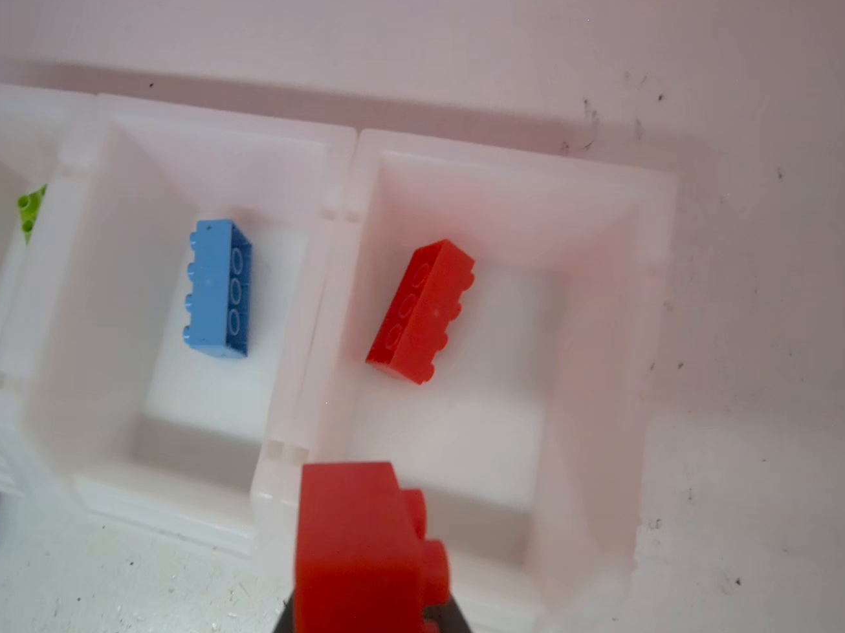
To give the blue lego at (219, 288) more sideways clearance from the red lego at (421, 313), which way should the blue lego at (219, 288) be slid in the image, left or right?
left
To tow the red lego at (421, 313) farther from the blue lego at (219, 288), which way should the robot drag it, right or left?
right
